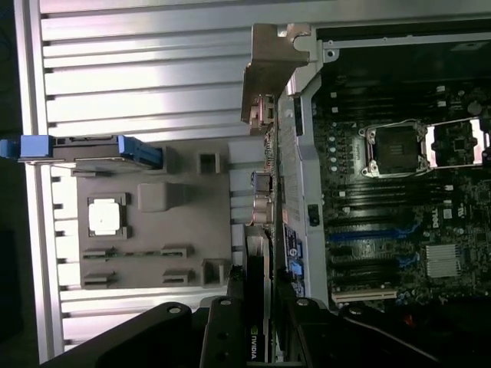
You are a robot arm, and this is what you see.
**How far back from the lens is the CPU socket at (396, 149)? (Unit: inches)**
roughly 17 in

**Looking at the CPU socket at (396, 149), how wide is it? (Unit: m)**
roughly 0.08 m

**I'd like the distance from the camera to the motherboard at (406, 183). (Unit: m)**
roughly 0.42 m

